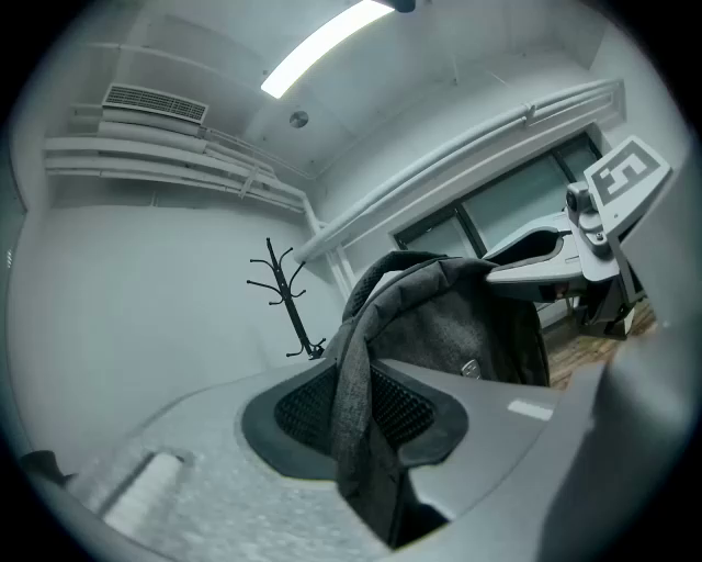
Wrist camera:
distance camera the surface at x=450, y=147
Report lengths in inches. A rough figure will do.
45 in
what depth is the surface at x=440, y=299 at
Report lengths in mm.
127 mm
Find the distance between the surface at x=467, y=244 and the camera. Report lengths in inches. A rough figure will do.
76 in
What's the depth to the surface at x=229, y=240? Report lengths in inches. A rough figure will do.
60 in
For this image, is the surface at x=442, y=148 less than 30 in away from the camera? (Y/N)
N
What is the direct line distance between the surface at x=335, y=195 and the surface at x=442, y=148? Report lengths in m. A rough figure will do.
1.52 m
